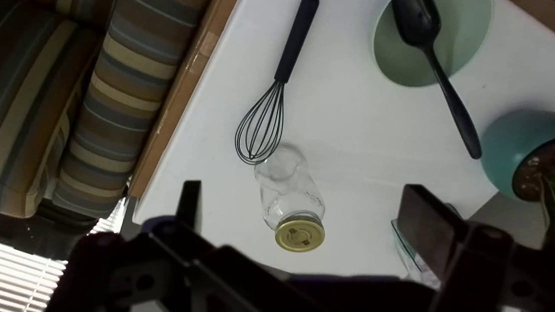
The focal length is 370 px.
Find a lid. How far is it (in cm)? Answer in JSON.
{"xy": [298, 230], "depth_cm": 48.3}
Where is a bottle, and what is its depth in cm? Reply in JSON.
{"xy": [289, 195], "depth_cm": 50.3}
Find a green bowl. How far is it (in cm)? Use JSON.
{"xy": [520, 131], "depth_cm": 56.6}
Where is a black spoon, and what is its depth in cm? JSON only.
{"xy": [416, 14], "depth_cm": 48.6}
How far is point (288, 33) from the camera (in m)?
0.523
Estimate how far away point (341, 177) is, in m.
0.672
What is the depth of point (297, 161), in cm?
60.1
